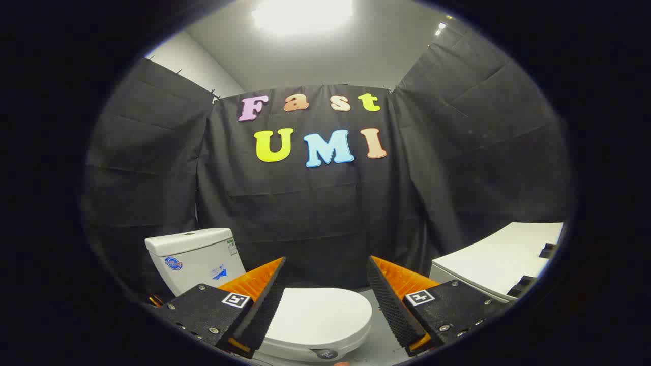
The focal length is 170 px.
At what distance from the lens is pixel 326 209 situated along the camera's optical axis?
114.2cm

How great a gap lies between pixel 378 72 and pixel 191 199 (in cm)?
331.1

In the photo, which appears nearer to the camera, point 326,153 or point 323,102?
point 326,153

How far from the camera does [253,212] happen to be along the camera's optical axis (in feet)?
3.495

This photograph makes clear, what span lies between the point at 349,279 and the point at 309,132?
1374 mm

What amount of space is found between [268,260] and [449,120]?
156.9 centimetres

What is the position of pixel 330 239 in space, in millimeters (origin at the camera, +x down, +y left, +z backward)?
(394, -3, -1100)

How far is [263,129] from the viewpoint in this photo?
4.193 ft

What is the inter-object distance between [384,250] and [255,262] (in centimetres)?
95.5

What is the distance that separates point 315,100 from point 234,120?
809 mm

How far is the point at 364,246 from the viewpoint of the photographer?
3.660ft

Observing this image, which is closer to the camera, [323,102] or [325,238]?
[325,238]

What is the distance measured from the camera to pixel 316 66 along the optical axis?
6.981 feet

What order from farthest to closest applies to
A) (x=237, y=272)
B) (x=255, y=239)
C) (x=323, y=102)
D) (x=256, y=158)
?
(x=323, y=102) > (x=256, y=158) > (x=255, y=239) > (x=237, y=272)

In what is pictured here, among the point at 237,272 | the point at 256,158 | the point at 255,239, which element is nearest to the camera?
the point at 237,272

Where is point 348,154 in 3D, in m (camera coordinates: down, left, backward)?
(-0.311, -0.141, -1.259)

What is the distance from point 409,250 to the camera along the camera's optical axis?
1.060 metres

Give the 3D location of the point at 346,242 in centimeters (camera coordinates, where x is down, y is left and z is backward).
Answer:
(42.4, -11.3, -110.8)

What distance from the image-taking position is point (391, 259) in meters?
1.122

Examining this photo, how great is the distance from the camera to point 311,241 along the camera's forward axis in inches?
42.65

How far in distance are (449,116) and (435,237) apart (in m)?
0.836

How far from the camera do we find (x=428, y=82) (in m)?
0.781

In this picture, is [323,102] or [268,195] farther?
[323,102]
